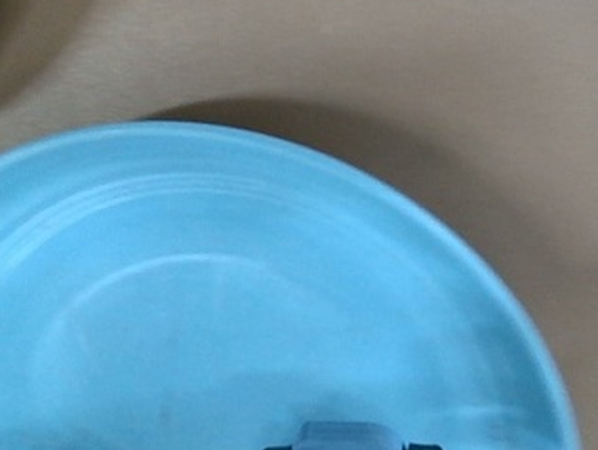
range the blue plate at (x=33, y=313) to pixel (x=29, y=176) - 4.7 cm
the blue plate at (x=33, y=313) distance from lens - 22.0 cm
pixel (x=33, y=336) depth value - 22.3 cm
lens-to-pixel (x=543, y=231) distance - 18.9 cm
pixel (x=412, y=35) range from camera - 18.2 cm
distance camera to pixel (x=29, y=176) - 19.2 cm
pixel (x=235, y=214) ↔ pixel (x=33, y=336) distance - 7.3 cm
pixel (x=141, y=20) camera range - 19.6 cm
